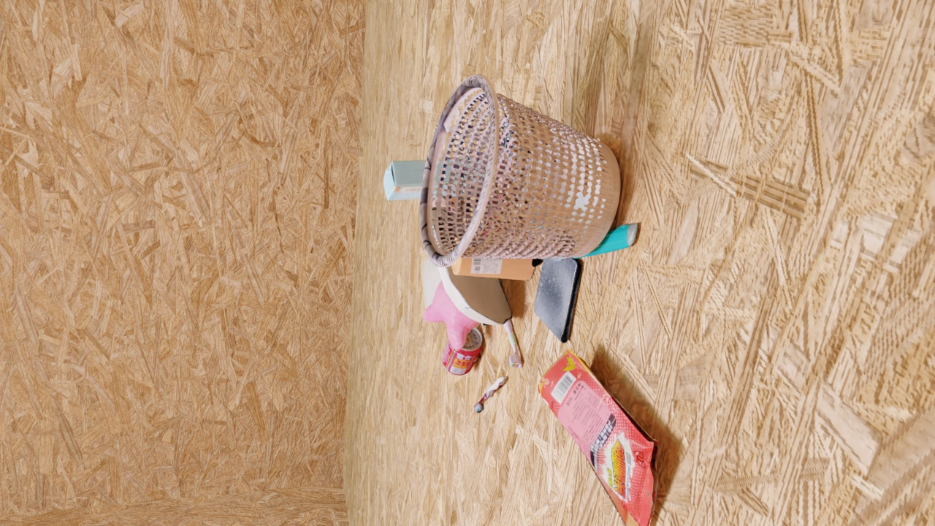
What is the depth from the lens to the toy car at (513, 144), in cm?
106.3
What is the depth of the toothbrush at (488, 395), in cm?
124.3
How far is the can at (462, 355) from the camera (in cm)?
132.0
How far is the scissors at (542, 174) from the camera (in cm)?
98.6
